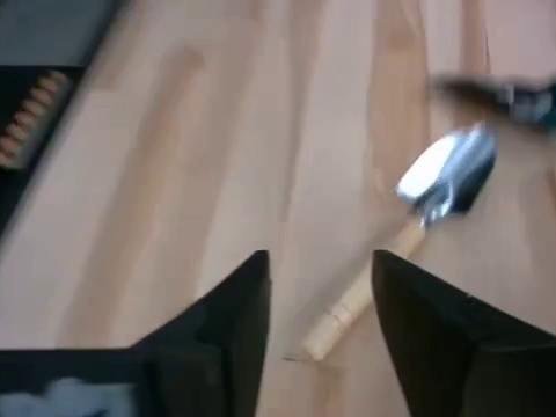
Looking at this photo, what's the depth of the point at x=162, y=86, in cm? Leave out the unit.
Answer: 32
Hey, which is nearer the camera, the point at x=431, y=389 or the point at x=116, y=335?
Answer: point at x=431, y=389
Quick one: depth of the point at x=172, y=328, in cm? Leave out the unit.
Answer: 6
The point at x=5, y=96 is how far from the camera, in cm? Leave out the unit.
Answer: 33
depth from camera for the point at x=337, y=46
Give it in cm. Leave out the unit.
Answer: 31
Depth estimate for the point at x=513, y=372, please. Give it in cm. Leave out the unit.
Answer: 5
